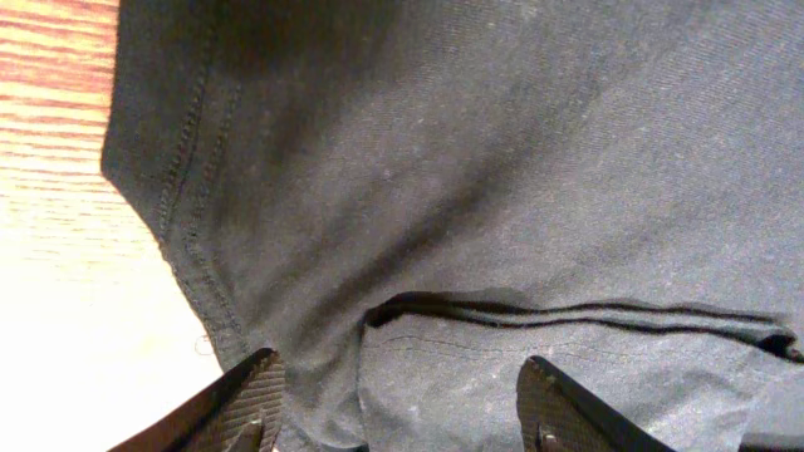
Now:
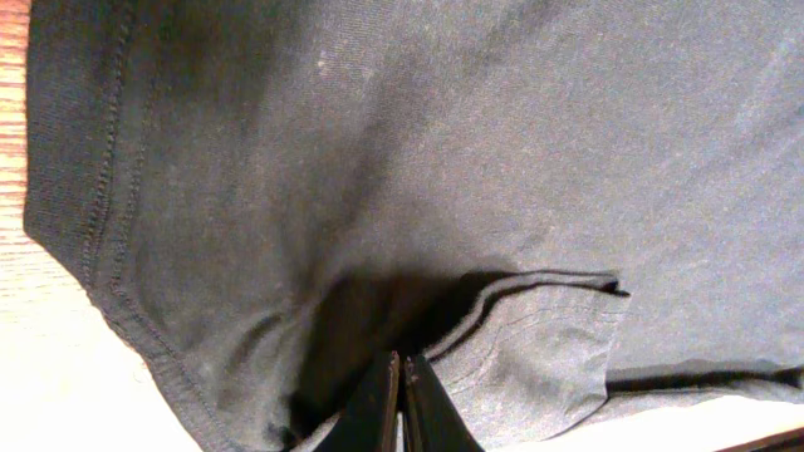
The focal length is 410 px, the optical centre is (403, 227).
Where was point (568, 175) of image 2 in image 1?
[757, 180]
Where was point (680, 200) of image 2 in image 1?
out of view
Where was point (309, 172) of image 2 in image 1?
[424, 142]
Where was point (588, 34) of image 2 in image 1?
out of view
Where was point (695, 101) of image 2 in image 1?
out of view
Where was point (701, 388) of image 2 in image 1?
out of view
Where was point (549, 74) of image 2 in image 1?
[772, 35]
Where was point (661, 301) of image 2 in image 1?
out of view
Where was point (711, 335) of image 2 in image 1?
out of view
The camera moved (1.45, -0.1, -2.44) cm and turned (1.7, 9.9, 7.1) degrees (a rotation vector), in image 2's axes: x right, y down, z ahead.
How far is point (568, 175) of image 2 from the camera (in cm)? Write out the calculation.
Same point in image 1: (757, 180)
Lens distortion: small
Corrected for the turn = (757, 180) rotated by (-1.7, -9.9, -7.1) degrees = (641, 163)
Parallax in x = 641 - 568 = 73 px
Pixels from centre = 641 - 403 = 238 px
Depth = (focal length × move right - pixels from centre × move ahead) / parallax = (410 × 1.45 - 238 × (-2.44)) / 73 = (594.5 - (-580.72)) / 73 = 1175.22 / 73 = 16.1 cm
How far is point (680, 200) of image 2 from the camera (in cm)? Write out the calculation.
Same point in image 1: out of view, so can't triangulate
Estimated depth ≈ 17.9 cm
